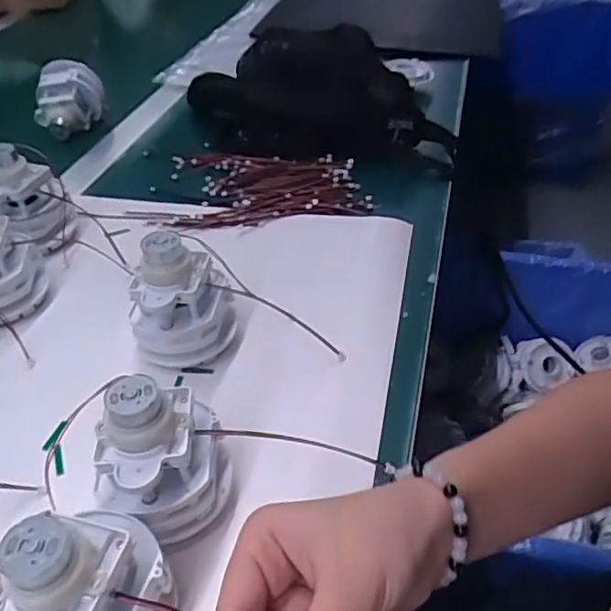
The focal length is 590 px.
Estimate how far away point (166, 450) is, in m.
0.26
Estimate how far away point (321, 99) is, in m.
0.57
